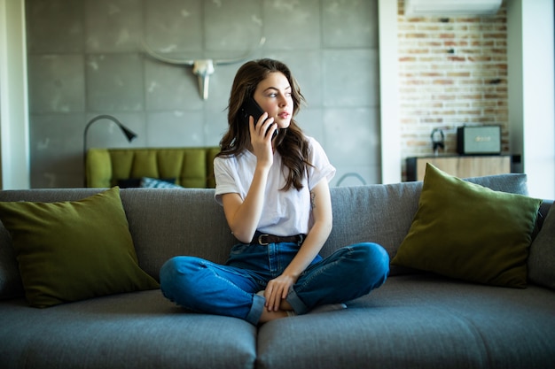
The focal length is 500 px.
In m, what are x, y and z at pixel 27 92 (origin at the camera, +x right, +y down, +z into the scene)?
(-2.38, -0.88, 4.79)

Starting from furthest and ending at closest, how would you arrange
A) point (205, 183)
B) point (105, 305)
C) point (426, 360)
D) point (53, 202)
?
point (205, 183) → point (53, 202) → point (105, 305) → point (426, 360)

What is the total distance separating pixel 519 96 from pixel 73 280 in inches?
177

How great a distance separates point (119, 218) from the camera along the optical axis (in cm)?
189

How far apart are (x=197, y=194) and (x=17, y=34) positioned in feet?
12.2

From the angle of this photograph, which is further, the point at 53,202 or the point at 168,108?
the point at 168,108

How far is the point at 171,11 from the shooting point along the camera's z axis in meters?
4.84

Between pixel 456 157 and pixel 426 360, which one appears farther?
pixel 456 157

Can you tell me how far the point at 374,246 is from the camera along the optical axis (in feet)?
4.96

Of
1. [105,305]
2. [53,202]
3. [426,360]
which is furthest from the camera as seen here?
[53,202]

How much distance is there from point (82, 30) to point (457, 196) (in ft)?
13.6

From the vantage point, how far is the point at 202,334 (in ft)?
4.36

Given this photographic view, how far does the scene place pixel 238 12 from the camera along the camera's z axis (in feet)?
16.0

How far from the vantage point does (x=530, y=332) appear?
1.32 metres

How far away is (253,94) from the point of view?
197cm

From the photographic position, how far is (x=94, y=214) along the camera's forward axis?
1.83 metres

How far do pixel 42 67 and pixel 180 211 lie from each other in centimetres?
357

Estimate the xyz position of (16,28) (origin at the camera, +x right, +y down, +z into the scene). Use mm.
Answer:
(-2453, -1466, 4734)

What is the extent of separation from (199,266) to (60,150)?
3826 mm

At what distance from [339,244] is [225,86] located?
3.23m

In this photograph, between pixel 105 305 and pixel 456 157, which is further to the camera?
pixel 456 157

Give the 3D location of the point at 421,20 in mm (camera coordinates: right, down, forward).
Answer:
(1419, -1616, 4965)

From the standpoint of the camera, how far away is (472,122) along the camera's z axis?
16.6 feet
